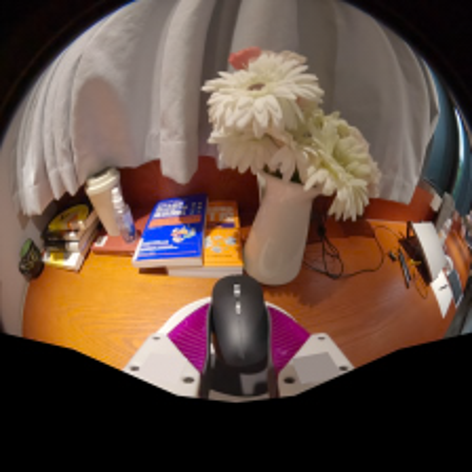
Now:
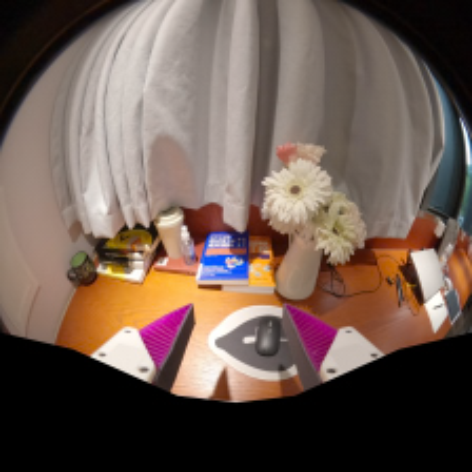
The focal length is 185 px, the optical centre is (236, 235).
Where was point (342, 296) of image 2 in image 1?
[339, 276]
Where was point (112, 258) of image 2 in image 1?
[53, 242]
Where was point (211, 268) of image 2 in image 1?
[153, 244]
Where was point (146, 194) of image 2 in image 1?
[72, 153]
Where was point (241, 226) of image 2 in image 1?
[182, 173]
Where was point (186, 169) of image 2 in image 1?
[118, 114]
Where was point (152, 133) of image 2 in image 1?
[82, 78]
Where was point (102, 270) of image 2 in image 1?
[46, 259]
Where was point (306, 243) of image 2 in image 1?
[286, 189]
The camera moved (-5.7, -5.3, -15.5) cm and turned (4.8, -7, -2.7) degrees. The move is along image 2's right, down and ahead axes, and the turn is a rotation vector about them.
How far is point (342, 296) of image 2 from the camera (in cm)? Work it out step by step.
In image 1: (339, 276)
Lens distortion: too large to triangulate
Depth by eye: about 48.9 cm
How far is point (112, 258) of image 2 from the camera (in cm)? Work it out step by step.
In image 1: (53, 242)
Lens distortion: too large to triangulate
Depth by eye: about 52.9 cm
